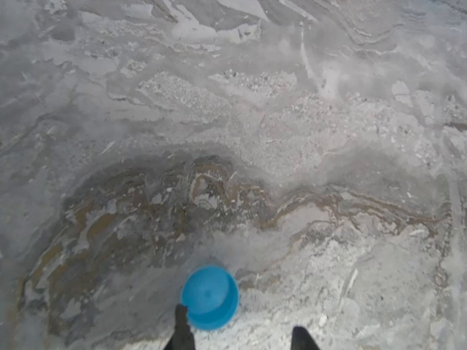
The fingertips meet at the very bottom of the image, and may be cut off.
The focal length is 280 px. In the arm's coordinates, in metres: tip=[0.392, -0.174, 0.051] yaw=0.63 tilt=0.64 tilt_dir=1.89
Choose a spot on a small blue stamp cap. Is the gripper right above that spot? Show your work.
Small blue stamp cap: at (210, 297)
Going straight down, the gripper lands at: (226, 314)
Gap right in the picture ≈ -0.007 m
Gap up in the picture ≈ 0.007 m
Picture right, in the arm's axes = (cos(yaw), sin(yaw)) = (cos(0.63), sin(0.63)) = (0.808, 0.589)
Picture up, in the arm's axes = (-sin(yaw), cos(yaw)) = (-0.589, 0.808)
Move = gap right × picture right + gap up × picture up = -0.007 × (0.808, 0.589) + 0.007 × (-0.589, 0.808) = (-0.010, 0.002) m
Target = tip + move = (0.392, -0.174) + (-0.010, 0.002) = (0.382, -0.172) m
Distance to move = √((-0.010)² + 0.002²) = 0.010 m
Lined up (within 0.02 m)? 0.010 < 0.02, so yes
